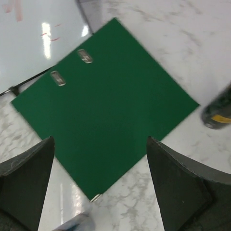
**Distance the end effector must still advance to draw level with the dark can near 230,102, in mm? A rough figure will do. Just the number.**
117

**The dark can near 230,102 sideways from the fingers: how far, in mm? A rough figure will do. Just the number. Positive means left.**
-198

